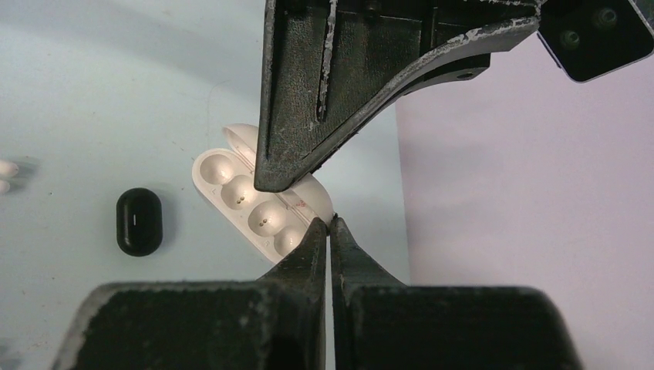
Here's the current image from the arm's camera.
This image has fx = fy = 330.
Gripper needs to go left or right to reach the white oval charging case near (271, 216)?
left

